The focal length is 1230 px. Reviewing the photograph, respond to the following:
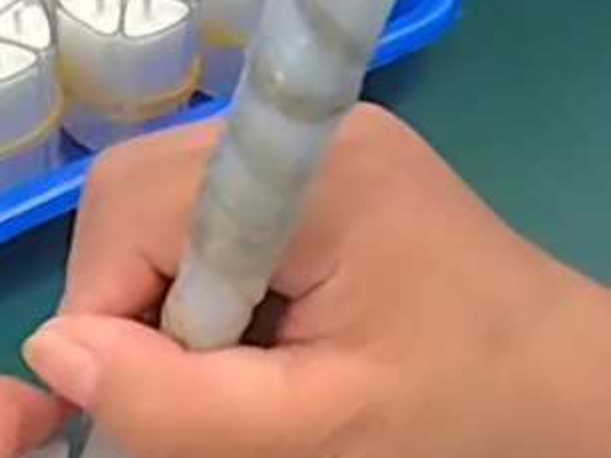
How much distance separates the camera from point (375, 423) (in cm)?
21.7

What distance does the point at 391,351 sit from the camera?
21.5 cm

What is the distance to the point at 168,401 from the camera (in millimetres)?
212

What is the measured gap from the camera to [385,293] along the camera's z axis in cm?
21.3

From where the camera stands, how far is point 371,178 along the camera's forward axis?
0.21 m

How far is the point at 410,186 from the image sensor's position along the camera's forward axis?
0.22m

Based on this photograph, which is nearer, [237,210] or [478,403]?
[237,210]

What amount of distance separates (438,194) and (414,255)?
1.6 cm

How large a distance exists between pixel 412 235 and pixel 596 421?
5.1cm

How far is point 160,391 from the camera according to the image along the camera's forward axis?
21.2 centimetres

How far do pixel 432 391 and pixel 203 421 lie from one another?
0.04 meters

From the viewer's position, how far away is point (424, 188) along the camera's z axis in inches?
8.78

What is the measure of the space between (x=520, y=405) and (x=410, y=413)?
0.02 m

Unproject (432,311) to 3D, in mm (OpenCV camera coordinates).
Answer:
(22, 14, 216)

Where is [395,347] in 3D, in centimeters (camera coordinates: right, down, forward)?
(1.6, 2.1, 21.5)

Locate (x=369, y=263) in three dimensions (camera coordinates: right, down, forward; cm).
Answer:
(1.1, 0.6, 21.2)

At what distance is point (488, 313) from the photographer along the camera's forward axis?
0.22 m

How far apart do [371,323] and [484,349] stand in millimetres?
21

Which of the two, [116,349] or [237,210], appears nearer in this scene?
[237,210]
